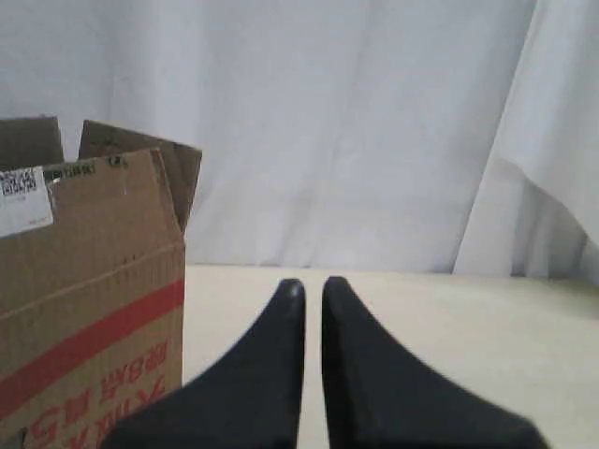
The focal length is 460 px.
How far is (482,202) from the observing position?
698mm

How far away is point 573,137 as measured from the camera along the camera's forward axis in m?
0.65

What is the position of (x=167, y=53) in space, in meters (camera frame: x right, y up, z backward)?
(-0.157, 0.183, -0.557)

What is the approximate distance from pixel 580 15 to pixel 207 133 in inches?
19.43

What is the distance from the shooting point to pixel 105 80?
561 mm

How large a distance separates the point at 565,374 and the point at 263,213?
0.42 metres

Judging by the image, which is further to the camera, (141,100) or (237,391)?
(141,100)

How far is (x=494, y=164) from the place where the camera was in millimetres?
673

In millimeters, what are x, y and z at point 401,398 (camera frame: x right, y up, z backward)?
(14, -26, -63)

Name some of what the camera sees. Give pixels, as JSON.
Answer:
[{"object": "cardboard box", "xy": [89, 281]}]

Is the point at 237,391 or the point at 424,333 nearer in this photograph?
the point at 237,391

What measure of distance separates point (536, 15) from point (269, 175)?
0.40 meters

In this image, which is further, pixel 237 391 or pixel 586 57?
pixel 586 57

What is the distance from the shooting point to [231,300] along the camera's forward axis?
23.93 inches

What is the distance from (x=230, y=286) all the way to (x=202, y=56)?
30.6 cm

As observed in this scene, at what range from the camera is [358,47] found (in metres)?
0.58

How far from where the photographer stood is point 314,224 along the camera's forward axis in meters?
0.69

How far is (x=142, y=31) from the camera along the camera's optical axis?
541 mm
